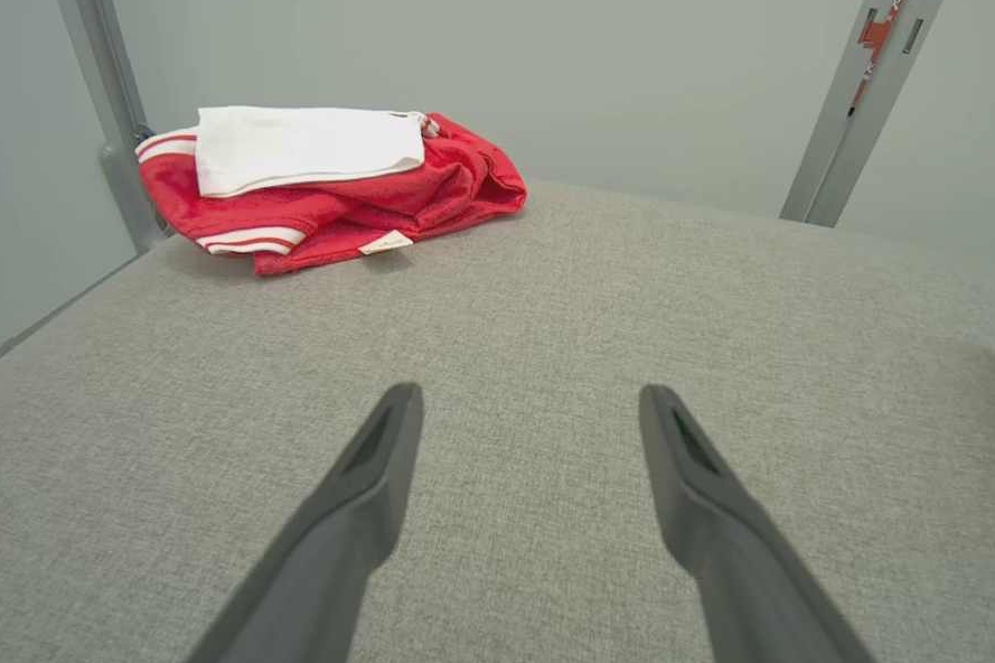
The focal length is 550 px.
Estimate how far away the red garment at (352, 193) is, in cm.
33.7
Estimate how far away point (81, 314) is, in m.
0.296
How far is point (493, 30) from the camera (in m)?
0.667
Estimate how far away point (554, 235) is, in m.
0.364
